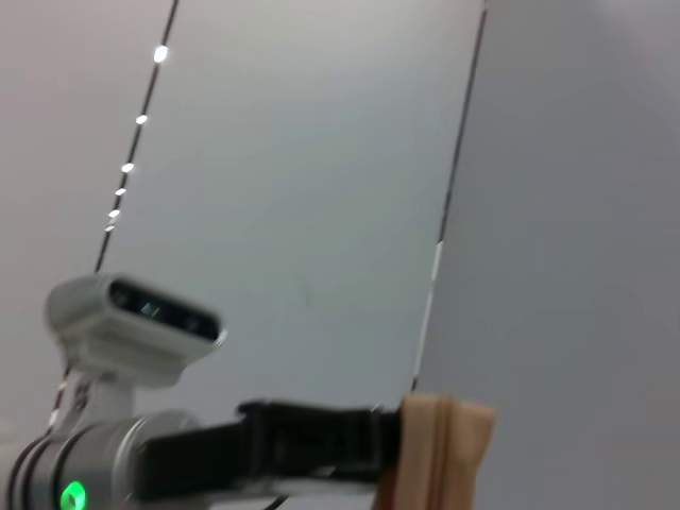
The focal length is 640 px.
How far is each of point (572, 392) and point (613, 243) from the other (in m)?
0.158

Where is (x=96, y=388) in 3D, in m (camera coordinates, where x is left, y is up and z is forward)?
(0.128, -0.067, 0.331)

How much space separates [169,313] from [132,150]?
447 mm

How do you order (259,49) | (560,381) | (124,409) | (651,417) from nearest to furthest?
(124,409), (651,417), (560,381), (259,49)

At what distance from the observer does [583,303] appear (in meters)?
0.677

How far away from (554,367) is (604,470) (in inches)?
4.61

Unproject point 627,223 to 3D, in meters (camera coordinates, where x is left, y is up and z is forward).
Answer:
(-0.284, 0.033, 0.658)

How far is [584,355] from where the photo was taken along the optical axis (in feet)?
2.166

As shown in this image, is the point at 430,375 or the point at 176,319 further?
the point at 430,375

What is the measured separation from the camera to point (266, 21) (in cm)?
80.6

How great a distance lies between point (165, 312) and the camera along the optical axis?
1.107ft

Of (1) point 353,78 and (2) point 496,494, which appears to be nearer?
(2) point 496,494

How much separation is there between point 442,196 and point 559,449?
38.0 centimetres

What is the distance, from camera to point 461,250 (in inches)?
33.77

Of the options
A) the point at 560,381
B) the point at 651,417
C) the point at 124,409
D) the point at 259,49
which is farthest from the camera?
the point at 259,49

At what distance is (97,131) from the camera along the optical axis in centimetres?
71.8

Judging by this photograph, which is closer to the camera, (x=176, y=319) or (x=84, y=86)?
(x=176, y=319)

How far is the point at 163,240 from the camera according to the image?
2.421 ft

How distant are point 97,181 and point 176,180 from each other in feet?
0.280

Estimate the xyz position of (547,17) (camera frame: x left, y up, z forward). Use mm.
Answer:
(-256, 305, 829)

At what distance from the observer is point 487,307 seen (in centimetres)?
79.3

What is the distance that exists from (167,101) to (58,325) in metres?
0.485

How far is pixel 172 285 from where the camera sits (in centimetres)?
73.8
